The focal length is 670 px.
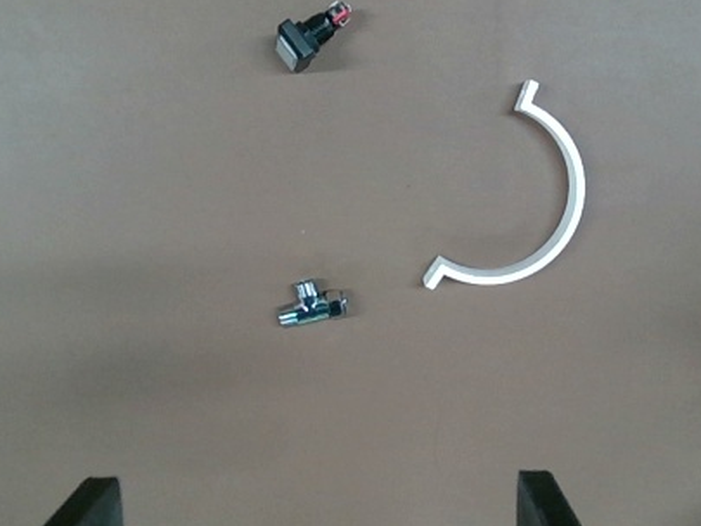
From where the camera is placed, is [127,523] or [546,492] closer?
[546,492]

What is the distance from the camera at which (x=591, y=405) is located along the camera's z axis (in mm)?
616

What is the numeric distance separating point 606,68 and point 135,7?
0.401 metres

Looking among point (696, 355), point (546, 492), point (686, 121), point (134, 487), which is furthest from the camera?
point (134, 487)

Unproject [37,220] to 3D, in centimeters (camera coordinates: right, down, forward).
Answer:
(-27.7, -3.8, 59.6)

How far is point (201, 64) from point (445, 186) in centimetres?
23.3

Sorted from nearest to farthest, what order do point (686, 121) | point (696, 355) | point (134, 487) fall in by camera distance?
1. point (686, 121)
2. point (696, 355)
3. point (134, 487)

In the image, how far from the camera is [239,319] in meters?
0.609

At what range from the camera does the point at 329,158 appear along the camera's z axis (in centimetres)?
57.8

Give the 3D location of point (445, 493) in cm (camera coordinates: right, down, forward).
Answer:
(9.0, 21.7, 63.7)

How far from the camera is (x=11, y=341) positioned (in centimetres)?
61.8

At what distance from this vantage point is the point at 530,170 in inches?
22.66

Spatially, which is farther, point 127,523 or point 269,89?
point 127,523

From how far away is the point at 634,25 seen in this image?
0.550 m

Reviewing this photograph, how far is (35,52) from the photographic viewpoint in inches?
22.33

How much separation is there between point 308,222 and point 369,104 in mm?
115

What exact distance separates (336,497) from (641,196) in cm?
39.1

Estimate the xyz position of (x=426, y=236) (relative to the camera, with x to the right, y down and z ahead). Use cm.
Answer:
(6.7, -2.4, 59.0)

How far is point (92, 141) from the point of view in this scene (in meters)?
0.581

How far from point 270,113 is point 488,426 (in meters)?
0.345

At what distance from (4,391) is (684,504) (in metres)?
0.645

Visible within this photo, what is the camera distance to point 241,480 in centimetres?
63.9

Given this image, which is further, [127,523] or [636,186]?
[127,523]
